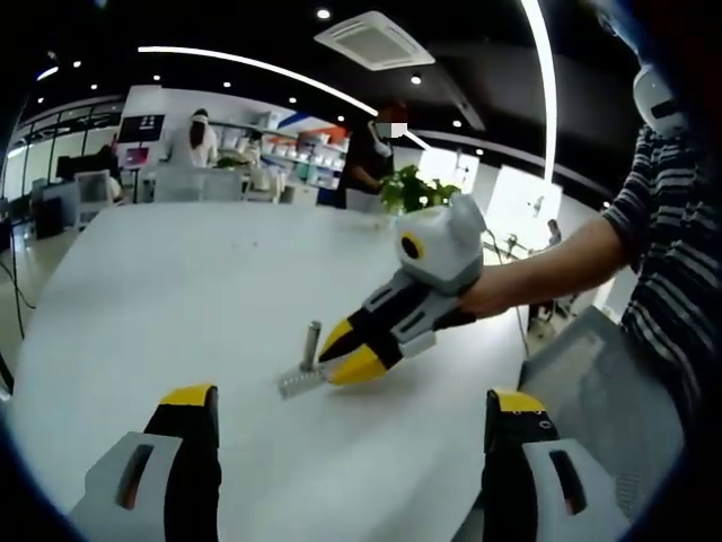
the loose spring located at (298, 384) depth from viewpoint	209 mm.
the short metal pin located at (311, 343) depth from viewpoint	218 mm.
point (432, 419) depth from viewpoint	206 mm.
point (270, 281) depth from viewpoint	387 mm.
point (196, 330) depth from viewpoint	229 mm.
